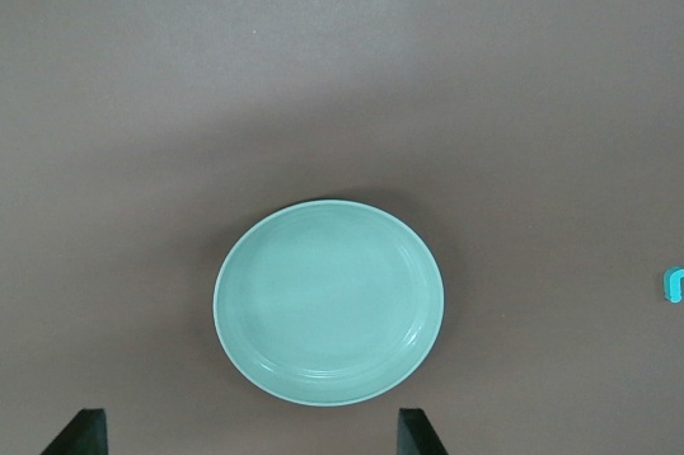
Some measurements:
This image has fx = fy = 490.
For a two-finger grasp, how wide is the blue plate at (327, 296)?
20 cm
Depth to the blue plate at (327, 296), please.
44 cm or so.
